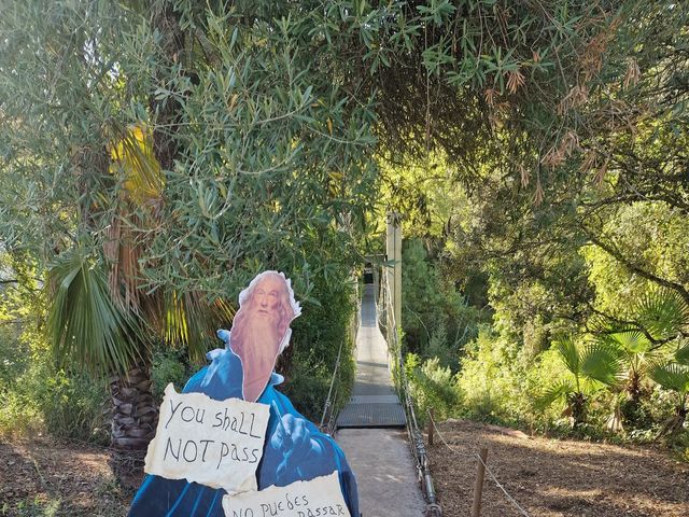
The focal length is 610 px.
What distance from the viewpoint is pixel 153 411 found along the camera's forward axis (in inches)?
191

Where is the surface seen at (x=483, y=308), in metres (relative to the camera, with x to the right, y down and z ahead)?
(6.19, 2.22, 27.12)

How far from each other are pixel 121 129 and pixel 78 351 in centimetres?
182

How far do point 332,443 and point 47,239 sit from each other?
1810 mm

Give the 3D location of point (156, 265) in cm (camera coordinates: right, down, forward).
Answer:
(-101, 4, 328)

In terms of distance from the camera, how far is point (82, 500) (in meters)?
5.35

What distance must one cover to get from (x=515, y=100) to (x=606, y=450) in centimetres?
737

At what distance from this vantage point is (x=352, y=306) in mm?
14820

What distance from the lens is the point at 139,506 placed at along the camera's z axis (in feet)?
10.2

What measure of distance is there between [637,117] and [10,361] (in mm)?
9744

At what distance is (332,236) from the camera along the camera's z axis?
3084mm

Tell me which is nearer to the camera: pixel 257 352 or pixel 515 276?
pixel 257 352

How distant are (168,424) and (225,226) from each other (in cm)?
107

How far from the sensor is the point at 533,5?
2.86 meters

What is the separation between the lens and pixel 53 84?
9.35 feet

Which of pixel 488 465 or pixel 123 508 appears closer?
pixel 123 508

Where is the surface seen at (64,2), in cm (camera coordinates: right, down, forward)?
(-126, -115, 274)

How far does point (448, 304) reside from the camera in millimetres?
27234

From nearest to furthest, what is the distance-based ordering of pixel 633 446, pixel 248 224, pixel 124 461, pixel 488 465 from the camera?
pixel 248 224 → pixel 124 461 → pixel 488 465 → pixel 633 446

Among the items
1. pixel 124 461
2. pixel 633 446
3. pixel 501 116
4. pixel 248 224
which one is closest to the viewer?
pixel 248 224

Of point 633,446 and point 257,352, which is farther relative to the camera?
point 633,446

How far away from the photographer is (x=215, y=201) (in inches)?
97.7

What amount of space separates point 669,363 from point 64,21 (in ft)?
27.3
